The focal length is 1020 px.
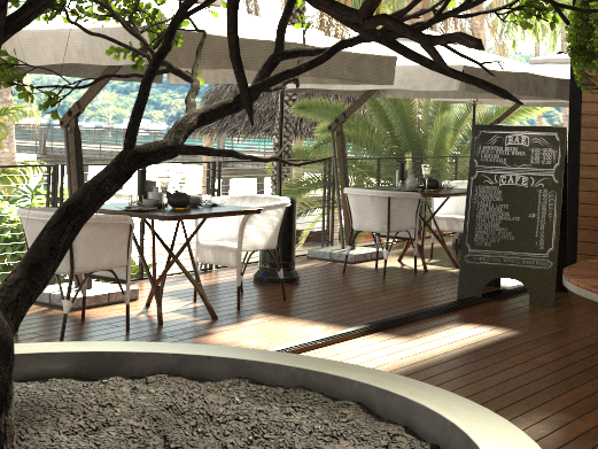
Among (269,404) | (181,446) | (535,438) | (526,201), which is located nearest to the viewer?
(181,446)

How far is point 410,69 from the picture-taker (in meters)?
8.39

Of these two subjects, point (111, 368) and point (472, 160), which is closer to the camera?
point (111, 368)

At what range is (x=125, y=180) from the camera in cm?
180

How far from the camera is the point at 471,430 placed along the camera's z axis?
72.0 inches

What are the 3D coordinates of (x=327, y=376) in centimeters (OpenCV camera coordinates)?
(6, 32, 221)

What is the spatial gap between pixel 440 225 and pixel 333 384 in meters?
8.26

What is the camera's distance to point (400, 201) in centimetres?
904

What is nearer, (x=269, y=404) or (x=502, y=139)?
(x=269, y=404)

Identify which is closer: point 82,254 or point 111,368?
point 111,368

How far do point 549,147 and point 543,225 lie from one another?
64cm

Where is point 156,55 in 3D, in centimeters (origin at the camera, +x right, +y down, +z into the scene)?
(-26, -31, 184)

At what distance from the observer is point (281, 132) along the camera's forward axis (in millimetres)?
8651

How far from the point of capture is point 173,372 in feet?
7.81

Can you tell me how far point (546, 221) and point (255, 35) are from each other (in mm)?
3061

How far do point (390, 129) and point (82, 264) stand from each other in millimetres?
11142

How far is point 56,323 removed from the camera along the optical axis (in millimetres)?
6904

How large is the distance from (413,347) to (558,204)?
224 centimetres

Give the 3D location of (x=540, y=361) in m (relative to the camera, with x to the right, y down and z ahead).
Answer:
(1.43, 0.81, 6.06)

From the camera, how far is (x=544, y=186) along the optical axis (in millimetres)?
8002

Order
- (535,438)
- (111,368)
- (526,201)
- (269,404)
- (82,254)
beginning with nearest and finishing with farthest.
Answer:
1. (269,404)
2. (111,368)
3. (535,438)
4. (82,254)
5. (526,201)

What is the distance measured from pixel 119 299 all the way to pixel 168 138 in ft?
19.4

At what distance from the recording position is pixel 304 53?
2.21 metres
